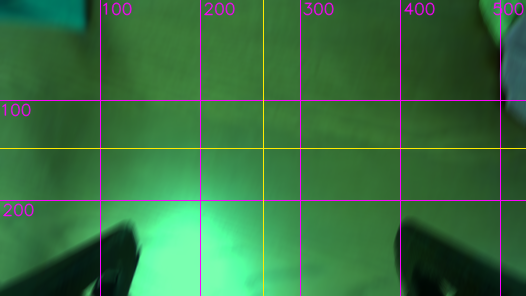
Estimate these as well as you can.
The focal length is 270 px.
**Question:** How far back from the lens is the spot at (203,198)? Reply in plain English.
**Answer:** 15.3 inches from the camera.

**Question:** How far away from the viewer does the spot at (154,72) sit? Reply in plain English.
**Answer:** Maybe 16.1 inches.

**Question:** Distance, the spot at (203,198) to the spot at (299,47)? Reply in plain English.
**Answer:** Straight line: 10.3 inches.

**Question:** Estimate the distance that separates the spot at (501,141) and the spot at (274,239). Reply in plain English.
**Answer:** Just about 13.1 inches.

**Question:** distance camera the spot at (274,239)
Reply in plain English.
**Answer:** Roughly 14.8 inches from the viewpoint.

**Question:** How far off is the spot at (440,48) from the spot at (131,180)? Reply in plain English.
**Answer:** I'd say 19.1 inches.

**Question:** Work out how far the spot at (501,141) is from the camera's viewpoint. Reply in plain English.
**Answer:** Somewhere near 13.9 inches.

